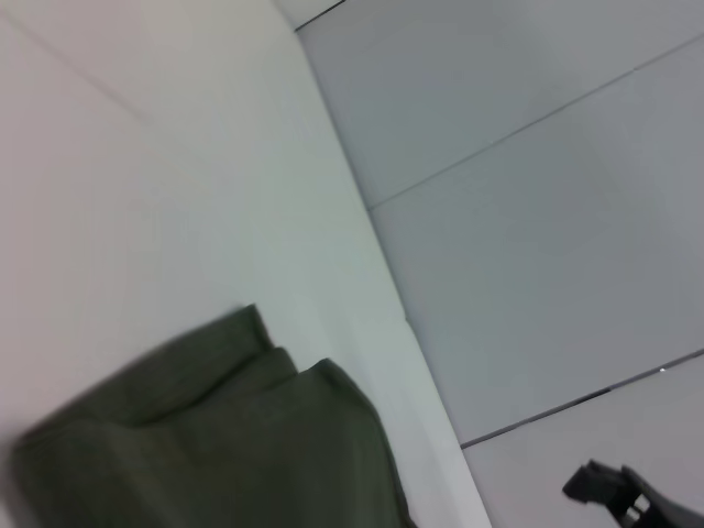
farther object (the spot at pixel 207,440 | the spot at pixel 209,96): The spot at pixel 209,96
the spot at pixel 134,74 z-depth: 45.5 centimeters
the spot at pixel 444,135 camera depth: 96.6 centimeters
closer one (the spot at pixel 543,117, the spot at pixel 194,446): The spot at pixel 194,446
